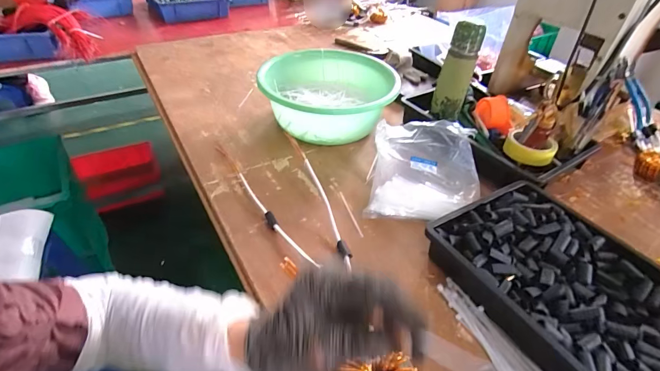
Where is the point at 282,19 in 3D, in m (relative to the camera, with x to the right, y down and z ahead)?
(-0.205, -0.710, 1.527)

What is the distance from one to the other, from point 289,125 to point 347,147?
13.8 centimetres

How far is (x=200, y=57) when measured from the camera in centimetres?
110.7

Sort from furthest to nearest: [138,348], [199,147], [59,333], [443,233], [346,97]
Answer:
[346,97], [199,147], [443,233], [138,348], [59,333]

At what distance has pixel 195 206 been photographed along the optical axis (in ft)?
5.07

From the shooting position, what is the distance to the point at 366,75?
90.4cm

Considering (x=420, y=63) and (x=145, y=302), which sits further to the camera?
(x=420, y=63)

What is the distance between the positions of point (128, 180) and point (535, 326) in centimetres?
156.8

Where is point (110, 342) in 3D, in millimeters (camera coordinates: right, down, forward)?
(-201, 143, 325)

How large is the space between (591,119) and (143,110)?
2.30 metres

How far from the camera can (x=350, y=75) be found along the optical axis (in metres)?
0.92

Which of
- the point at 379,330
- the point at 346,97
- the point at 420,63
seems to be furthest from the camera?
the point at 420,63

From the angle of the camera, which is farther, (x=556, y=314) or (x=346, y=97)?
(x=346, y=97)

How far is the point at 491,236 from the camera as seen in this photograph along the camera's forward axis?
527 millimetres

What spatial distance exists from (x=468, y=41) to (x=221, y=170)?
1.821 ft

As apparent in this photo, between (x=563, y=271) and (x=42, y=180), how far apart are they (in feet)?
5.14

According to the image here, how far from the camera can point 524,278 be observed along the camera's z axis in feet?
1.60

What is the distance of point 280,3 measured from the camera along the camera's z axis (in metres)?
1.69

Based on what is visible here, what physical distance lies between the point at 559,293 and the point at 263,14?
1.53 metres

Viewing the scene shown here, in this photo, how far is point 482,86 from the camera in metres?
0.93

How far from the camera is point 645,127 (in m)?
0.83

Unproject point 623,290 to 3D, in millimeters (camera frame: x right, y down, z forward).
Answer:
(405, 144, 491)

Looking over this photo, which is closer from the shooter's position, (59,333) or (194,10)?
(59,333)
